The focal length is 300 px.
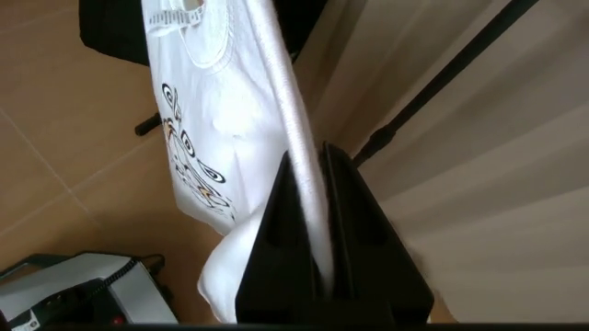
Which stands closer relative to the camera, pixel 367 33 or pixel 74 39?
pixel 367 33

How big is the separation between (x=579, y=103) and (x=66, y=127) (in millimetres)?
1560

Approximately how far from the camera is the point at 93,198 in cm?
109.6

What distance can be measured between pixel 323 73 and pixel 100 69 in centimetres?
103.3

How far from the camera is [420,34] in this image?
24.50 inches

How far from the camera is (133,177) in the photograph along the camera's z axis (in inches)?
45.82

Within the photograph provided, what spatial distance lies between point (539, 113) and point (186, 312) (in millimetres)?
1181

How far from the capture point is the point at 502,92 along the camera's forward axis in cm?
60.2

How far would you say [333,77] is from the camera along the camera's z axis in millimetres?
888

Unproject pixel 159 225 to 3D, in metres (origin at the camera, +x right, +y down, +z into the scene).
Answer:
(-0.512, 0.232, 1.125)

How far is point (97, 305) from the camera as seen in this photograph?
33.24 inches

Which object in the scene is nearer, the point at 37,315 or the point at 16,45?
the point at 37,315

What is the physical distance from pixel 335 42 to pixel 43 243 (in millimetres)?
1160

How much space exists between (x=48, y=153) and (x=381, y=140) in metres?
1.240

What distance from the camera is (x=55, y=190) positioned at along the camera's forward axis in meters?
1.070

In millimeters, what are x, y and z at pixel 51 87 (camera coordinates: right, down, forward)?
(-1005, -320, 1205)

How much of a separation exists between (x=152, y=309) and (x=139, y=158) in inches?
23.73

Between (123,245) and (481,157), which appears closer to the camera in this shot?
(481,157)

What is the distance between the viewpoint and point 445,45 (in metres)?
0.605

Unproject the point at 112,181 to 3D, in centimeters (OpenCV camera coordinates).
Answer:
(-70.2, 6.4, 113.8)

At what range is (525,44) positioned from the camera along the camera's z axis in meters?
0.517
